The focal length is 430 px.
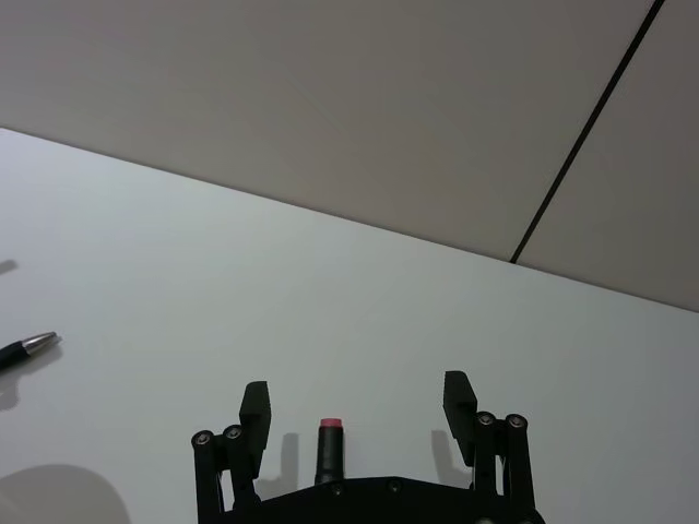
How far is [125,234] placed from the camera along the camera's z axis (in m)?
0.352

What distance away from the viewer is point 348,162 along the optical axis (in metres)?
0.324

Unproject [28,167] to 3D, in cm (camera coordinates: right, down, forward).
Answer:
(-29.4, -8.8, 39.5)

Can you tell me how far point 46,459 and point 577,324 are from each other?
361 mm

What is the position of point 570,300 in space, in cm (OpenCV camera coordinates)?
(17.4, 3.0, 33.1)

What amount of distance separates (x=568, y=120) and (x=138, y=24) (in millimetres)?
290

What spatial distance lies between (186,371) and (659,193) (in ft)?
1.065

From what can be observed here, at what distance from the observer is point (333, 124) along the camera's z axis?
30.5cm

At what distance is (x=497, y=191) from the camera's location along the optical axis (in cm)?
30.3

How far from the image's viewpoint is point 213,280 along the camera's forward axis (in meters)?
0.328

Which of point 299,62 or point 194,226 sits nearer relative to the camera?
point 299,62

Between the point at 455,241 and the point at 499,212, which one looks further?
the point at 455,241

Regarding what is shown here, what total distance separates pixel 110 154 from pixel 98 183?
0.121 feet

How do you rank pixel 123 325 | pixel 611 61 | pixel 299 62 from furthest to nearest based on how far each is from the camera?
pixel 123 325, pixel 299 62, pixel 611 61

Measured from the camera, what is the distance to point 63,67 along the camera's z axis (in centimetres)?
34.4

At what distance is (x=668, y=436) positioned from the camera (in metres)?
0.276

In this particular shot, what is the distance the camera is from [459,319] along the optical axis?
1.039 feet

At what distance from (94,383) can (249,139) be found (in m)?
0.206

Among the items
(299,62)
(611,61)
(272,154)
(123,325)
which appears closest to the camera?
(611,61)

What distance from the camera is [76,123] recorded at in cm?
38.8

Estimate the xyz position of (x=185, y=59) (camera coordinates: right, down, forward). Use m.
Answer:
(-0.114, -0.144, 0.303)

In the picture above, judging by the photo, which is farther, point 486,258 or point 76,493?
point 486,258

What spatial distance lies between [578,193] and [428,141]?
0.346 feet
